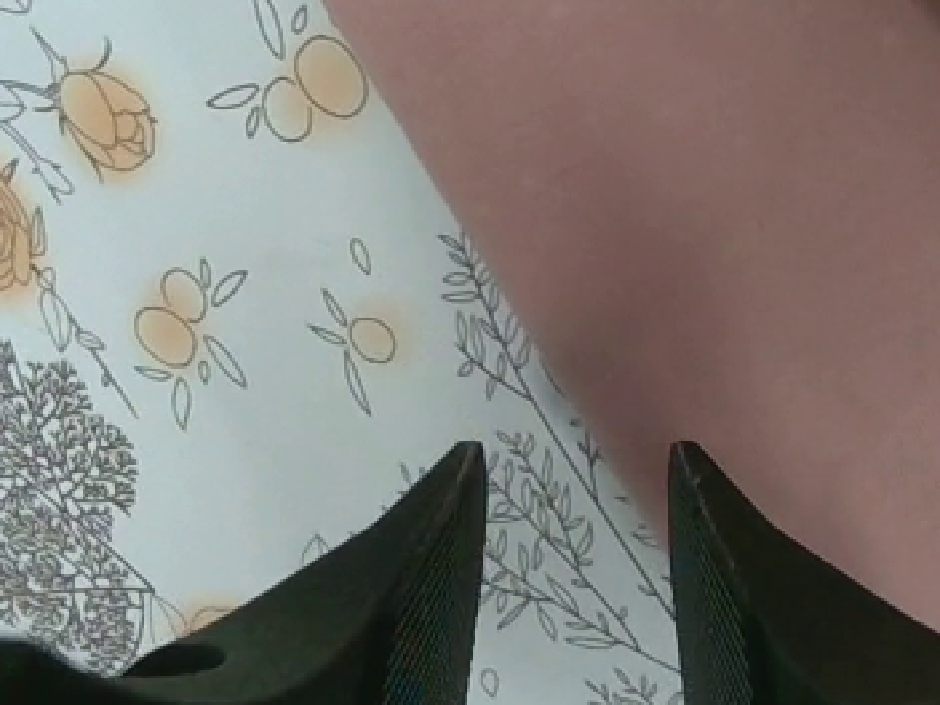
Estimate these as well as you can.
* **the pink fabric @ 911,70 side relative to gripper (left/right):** right
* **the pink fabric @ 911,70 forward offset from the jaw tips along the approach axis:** 26mm
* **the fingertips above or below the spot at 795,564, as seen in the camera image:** above
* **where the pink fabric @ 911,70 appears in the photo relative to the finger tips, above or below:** above
